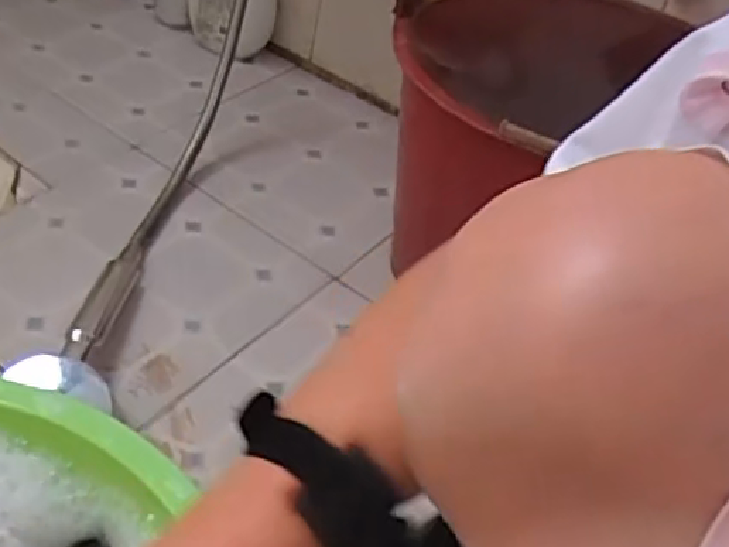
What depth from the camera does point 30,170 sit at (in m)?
0.87

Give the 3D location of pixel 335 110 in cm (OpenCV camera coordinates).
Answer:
(-4.0, -21.1, 105.6)

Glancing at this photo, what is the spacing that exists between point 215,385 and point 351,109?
48.9cm

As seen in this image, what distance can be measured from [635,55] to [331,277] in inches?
14.93

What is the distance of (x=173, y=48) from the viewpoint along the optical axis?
3.562ft

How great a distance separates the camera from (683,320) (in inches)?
8.02

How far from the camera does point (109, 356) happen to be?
2.303 feet

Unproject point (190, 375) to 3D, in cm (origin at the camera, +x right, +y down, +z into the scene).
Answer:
(-15.3, 8.7, 70.8)

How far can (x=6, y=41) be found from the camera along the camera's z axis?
1.02 metres

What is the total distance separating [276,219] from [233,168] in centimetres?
8.7

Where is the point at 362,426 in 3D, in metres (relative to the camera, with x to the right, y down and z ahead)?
(-0.002, 0.059, 0.331)

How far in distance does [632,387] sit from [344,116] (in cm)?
87.8

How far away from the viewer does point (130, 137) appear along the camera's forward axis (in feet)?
3.05

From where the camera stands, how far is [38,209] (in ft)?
2.68

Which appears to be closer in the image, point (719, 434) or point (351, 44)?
point (719, 434)

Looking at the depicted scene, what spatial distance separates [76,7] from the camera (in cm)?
111.2

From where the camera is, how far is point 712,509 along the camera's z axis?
0.696 ft

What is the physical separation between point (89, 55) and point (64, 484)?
72.9cm

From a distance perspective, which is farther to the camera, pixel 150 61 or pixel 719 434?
pixel 150 61

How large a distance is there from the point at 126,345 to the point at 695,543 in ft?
1.89
